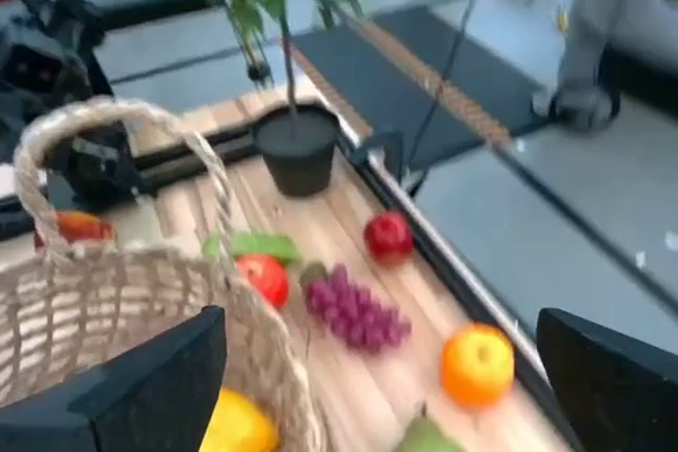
**Is it correct to say that the red apple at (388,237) sits farther from the camera than the pepper at (239,444)?
(A) no
(B) yes**
B

**Reading the photo left to right like a line of English text, do you come to the basket at (14,329) before or after the photo's centre?
(A) before
(B) after**
A

**Moving straight from the camera at a steady speed, which of the pepper at (239,444) or the red apple would be reached sooner?
(A) the pepper
(B) the red apple**
A

**Pulling a string tight with the red apple as the anchor and the pepper at (239,444) as the far end, which way does it stretch in the image, left or right?
(A) right
(B) left**
B

**Which way should the wrist camera pan, right or left, to push the basket at (14,329) out of the image soonest?
(A) right
(B) left**
A

**On the horizontal interval spanning the centers of the pepper at (239,444) and the red apple, which end, left or right, is the red apple at?
(A) right
(B) left**
A

